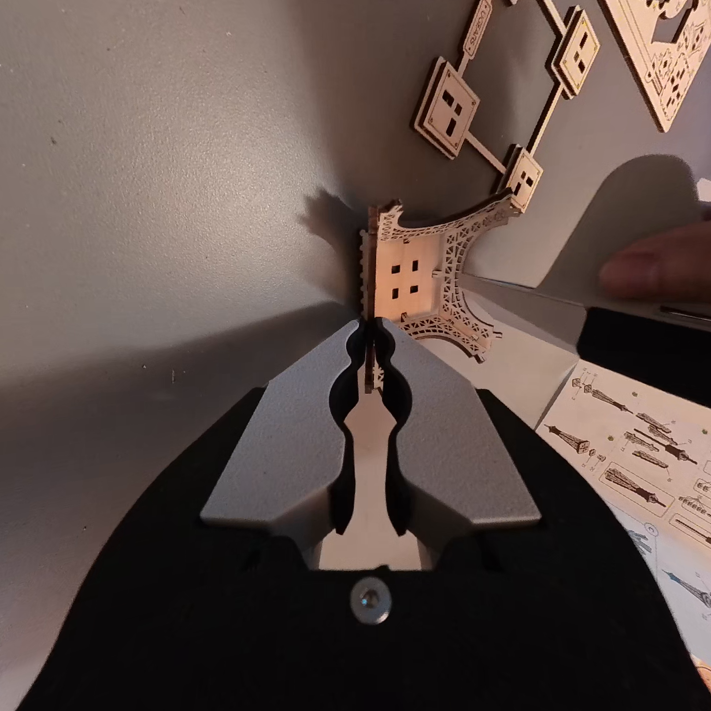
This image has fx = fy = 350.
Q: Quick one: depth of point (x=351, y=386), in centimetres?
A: The z-distance from the camera to point (x=351, y=386) is 10.7 centimetres.
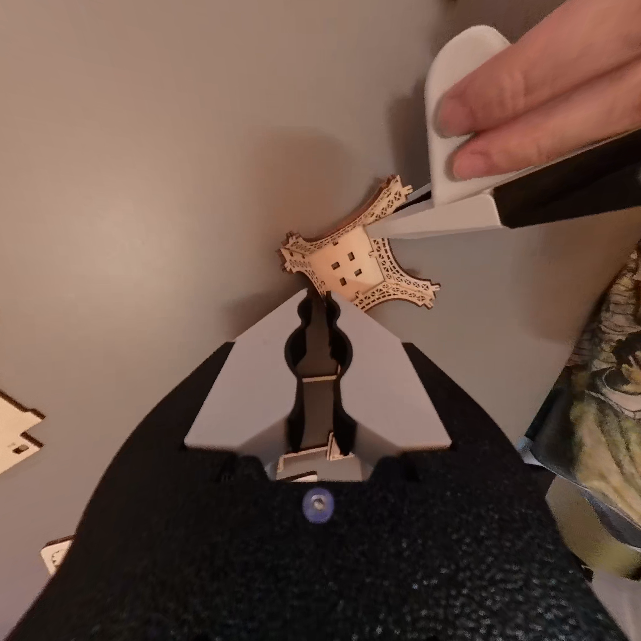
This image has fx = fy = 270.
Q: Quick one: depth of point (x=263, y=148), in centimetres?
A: The z-distance from the camera to point (x=263, y=148) is 12.6 centimetres.
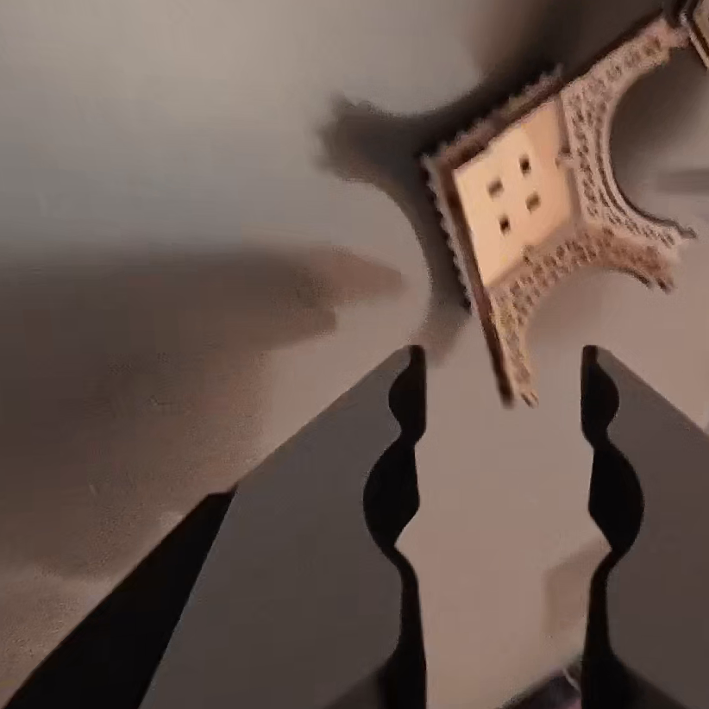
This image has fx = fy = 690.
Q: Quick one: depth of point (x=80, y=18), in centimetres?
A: The z-distance from the camera to point (x=80, y=18) is 12.0 centimetres.
